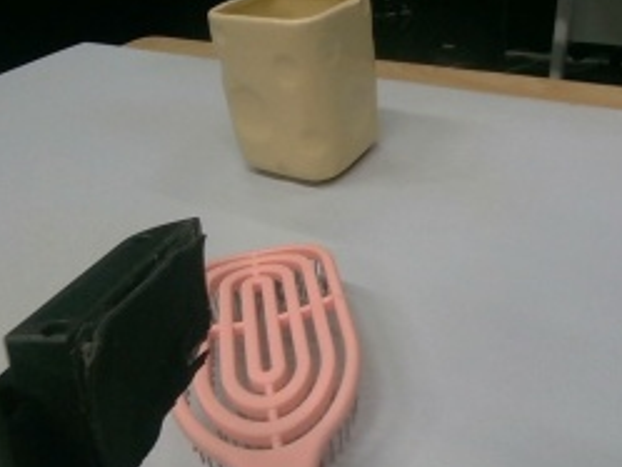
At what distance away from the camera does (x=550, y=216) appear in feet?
1.012

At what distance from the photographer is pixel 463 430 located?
0.211 meters

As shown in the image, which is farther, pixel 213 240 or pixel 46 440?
pixel 213 240

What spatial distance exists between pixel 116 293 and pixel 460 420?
0.582ft

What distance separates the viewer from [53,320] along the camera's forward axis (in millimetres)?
69

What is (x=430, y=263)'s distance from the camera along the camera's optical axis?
291mm

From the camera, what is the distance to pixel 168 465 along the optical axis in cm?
22.1

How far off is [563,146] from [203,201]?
0.255 meters

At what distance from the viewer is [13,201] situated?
15.98 inches

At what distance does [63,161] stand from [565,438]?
40.4 centimetres

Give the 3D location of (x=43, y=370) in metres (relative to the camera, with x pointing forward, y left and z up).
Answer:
(0.066, 0.030, -0.016)

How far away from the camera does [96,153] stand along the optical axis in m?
0.451

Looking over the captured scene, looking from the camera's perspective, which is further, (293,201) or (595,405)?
(293,201)

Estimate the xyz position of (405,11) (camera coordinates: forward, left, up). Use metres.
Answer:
(1.826, -0.329, 0.768)

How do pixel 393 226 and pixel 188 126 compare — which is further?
pixel 188 126

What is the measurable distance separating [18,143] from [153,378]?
46.9cm

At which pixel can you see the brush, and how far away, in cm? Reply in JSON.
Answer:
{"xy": [276, 358], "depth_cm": 21.5}

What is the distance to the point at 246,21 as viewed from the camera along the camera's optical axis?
1.038 ft
